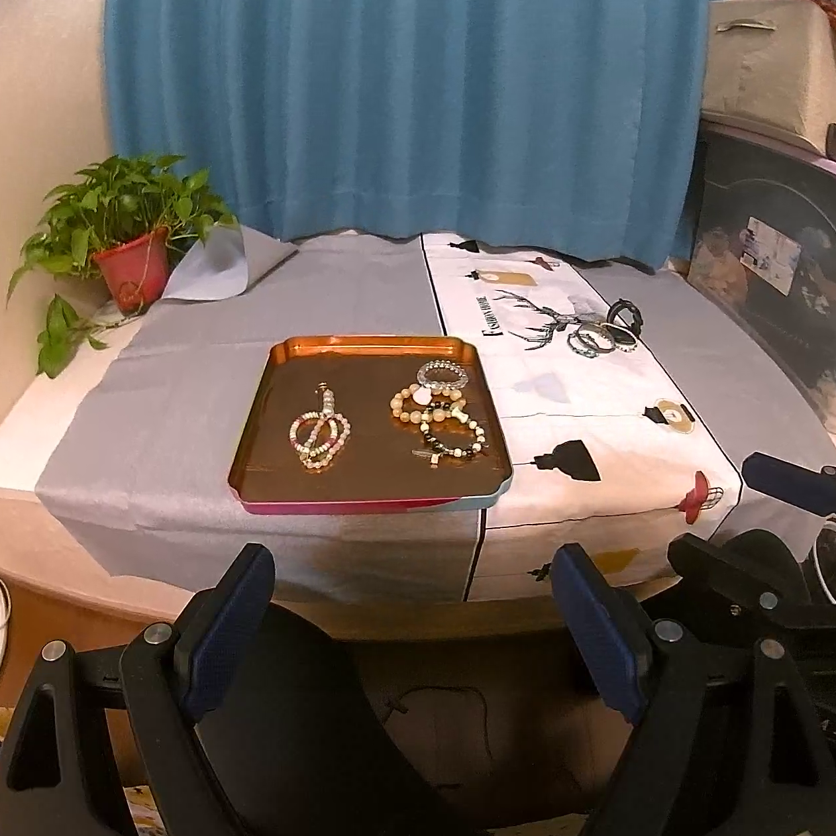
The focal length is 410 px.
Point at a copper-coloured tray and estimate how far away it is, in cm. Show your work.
Pixel: (263, 424)
Edges: (244, 426), (498, 422)
Size in pixels = √((498 − 244)² + (426 − 422)²) = 254 px
Real size ≈ 26.1 cm
Depth = focal length × real size ÷ size in pixels = 410 × 26.1 ÷ 254 = 42.1 cm
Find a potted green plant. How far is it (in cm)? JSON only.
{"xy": [130, 265], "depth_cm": 53.3}
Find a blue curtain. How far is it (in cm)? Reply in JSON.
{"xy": [401, 106], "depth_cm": 58.1}
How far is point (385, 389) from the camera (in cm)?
45.7
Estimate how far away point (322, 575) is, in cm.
40.1
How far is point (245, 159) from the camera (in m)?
0.619
